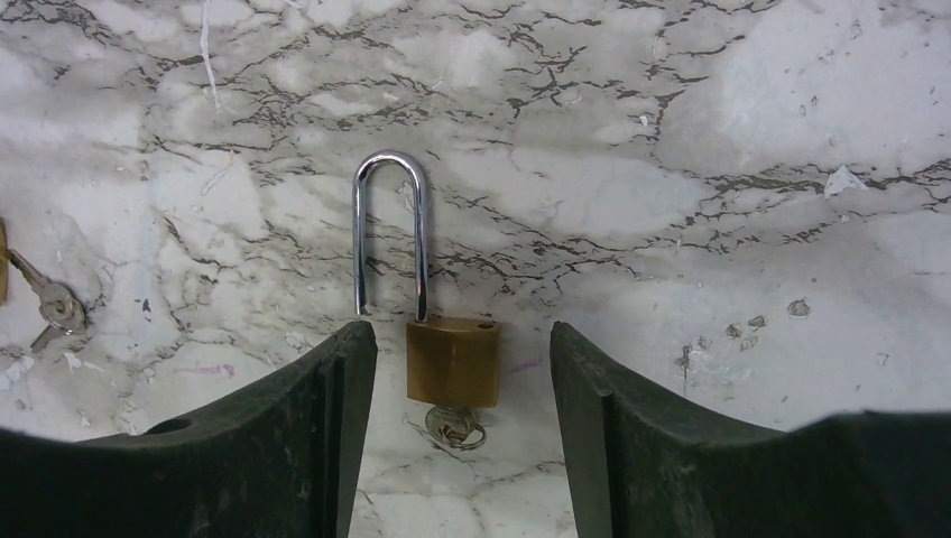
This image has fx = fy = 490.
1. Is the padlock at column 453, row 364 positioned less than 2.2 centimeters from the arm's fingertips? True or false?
true
